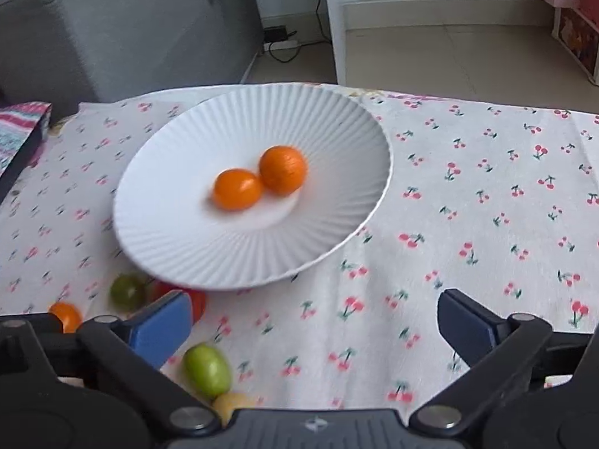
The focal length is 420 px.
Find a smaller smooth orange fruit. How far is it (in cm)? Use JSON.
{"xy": [237, 187], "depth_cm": 30.5}
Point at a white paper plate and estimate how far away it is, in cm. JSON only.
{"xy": [187, 243], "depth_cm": 28.2}
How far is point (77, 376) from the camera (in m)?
0.07
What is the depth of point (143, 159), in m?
0.33
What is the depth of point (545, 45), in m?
1.08
